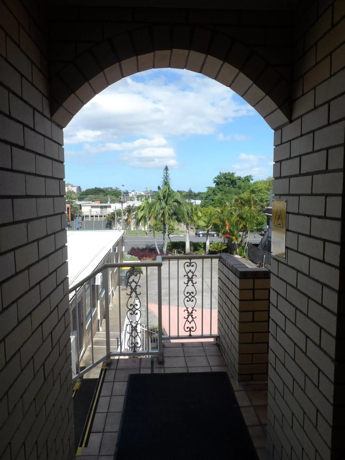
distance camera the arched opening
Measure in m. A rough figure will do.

2.4

